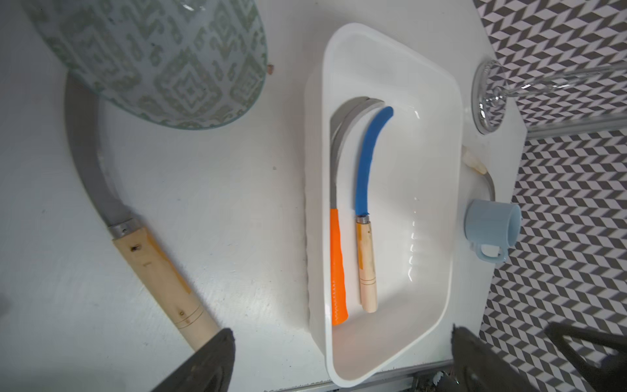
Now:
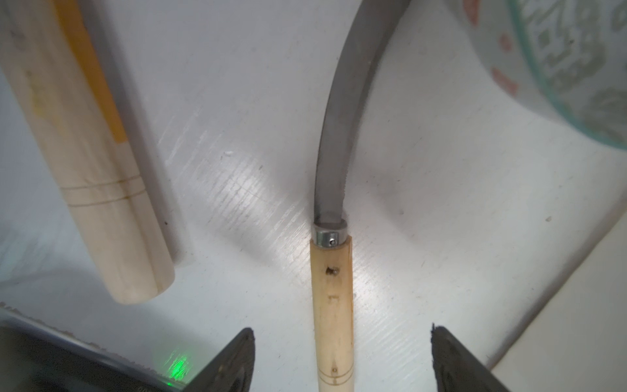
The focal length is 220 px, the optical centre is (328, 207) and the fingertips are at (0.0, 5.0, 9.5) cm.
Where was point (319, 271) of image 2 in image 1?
[125, 252]
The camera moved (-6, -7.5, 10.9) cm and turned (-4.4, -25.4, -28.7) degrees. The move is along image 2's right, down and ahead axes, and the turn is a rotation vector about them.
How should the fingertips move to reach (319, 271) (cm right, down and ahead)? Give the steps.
In image 1: (125, 252)
Lens distortion: small
Corrected for the turn = (125, 252) rotated by (4.4, 25.4, 28.7) degrees = (263, 168)
Parallax in y = 168 − 271 = -103 px
Pixels from centre = 168 − 207 = -39 px
Depth = (focal length × move down − pixels from centre × move ahead) / parallax = (220 × (-7.5) − (-39) × 10.9) / (-103) = (-1650 − (-425.1)) / (-103) = -1224.9 / (-103) = 11.9 cm
Right of the camera ≈ -0.5 cm
Down from the camera ≈ 3.2 cm
From the fingertips = (right, down, depth) − fingertips = (-0.5, 3.2, 11.9) − (0.0, 5.0, 9.5) = (-0.5, -1.8, 2.4) cm
Is that point where the fingertips would close? no
